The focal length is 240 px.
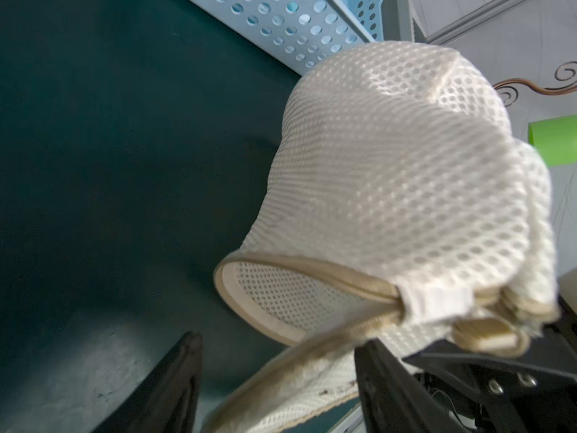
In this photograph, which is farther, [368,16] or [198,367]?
[368,16]

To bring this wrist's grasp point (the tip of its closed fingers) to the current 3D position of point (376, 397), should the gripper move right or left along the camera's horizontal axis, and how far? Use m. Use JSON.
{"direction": "right", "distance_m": 0.032}

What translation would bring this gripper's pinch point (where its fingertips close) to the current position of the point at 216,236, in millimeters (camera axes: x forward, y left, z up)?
(84, 51, 34)

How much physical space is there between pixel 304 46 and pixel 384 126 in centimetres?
16.9

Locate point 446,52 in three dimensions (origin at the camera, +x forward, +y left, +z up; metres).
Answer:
(0.105, -0.067, 0.066)

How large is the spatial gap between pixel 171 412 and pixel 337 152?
0.103 meters

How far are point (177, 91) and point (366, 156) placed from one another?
146 millimetres

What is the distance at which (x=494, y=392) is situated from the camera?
0.445 feet

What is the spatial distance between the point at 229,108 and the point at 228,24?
6.4 centimetres

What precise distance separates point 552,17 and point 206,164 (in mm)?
859

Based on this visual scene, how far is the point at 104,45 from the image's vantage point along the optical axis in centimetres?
13.9

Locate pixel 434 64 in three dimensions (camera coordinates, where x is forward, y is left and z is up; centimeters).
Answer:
(10.4, -6.2, 6.1)

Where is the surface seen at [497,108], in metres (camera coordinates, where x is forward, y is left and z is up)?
(0.104, -0.087, 0.042)

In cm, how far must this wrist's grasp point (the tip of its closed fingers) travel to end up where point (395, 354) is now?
4.7

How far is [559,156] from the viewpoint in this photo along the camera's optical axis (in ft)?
1.406

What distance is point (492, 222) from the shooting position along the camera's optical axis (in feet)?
0.255

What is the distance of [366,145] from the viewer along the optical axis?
96mm

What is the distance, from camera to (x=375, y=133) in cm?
9.5

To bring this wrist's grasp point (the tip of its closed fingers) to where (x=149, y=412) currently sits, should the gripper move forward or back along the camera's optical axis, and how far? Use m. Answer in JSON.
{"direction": "back", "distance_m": 0.036}

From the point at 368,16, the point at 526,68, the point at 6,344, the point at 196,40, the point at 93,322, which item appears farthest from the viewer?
the point at 526,68

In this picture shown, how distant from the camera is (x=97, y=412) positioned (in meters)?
0.125

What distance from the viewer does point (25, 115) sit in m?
0.113

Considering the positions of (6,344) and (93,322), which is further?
(93,322)

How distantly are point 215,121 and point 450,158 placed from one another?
0.533 ft

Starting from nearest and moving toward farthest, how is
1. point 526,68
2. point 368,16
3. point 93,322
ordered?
point 93,322 < point 368,16 < point 526,68

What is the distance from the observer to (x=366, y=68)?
11.0 centimetres

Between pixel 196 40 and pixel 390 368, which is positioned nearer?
pixel 390 368
